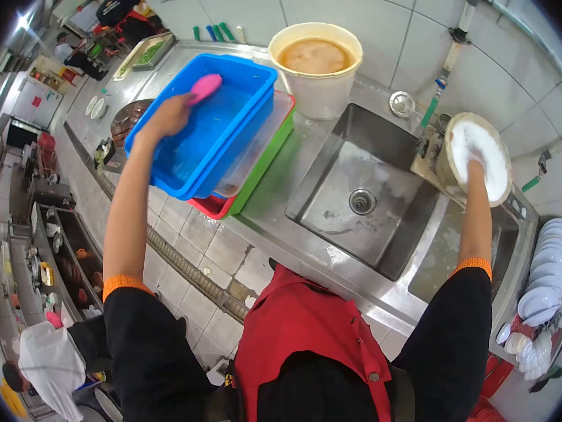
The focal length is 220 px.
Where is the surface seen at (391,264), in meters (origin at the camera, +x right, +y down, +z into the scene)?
(0.446, 0.211, 0.774)

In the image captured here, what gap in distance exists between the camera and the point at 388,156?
0.89 metres

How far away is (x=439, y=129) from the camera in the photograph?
0.54 metres

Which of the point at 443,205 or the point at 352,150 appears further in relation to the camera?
the point at 352,150

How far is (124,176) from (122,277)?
14.9 cm

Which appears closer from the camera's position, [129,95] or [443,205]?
[443,205]

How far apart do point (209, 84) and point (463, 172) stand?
64.2cm

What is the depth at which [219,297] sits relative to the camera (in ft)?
5.16

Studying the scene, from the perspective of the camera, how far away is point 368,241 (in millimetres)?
872

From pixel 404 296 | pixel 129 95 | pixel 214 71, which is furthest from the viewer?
pixel 129 95

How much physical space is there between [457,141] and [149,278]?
2300mm

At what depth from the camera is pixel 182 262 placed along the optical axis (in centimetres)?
167.7

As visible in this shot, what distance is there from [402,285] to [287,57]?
735 millimetres

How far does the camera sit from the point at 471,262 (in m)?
0.25

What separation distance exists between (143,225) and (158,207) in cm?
171.2

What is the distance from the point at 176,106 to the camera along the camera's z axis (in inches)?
12.90

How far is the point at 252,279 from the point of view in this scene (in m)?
1.50

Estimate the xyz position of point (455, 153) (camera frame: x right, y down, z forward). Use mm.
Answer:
(428, -147, 389)

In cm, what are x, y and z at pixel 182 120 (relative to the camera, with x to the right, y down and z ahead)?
(-18.1, -16.8, 34.4)

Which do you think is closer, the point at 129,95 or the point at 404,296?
the point at 404,296

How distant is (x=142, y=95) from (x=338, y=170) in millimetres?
1118

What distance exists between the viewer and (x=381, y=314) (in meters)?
0.53

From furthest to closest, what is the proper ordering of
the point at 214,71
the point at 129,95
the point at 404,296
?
1. the point at 129,95
2. the point at 404,296
3. the point at 214,71
